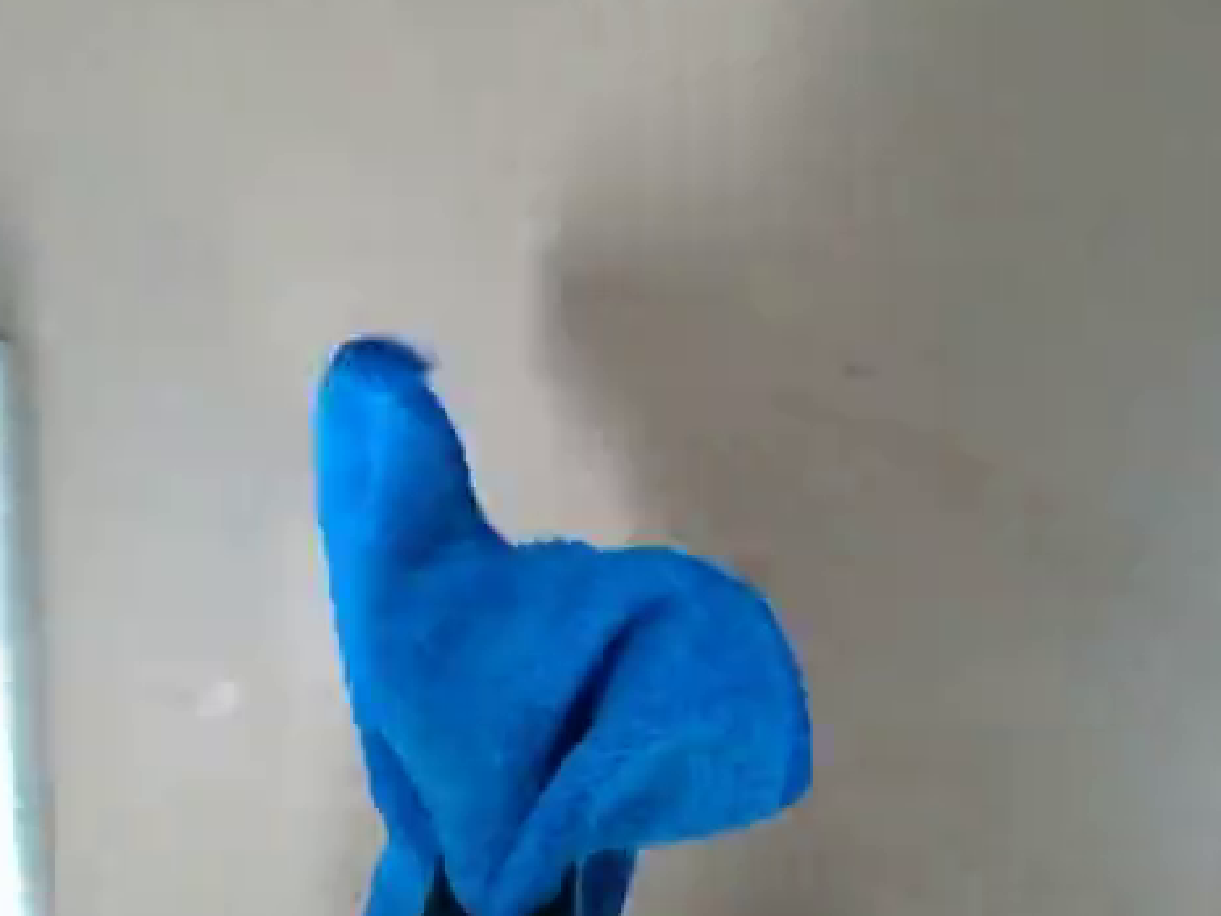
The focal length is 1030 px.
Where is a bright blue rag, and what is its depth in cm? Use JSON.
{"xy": [569, 701], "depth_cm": 14.4}
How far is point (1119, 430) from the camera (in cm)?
32.2
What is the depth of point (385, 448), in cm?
16.5
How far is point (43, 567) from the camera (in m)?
0.369
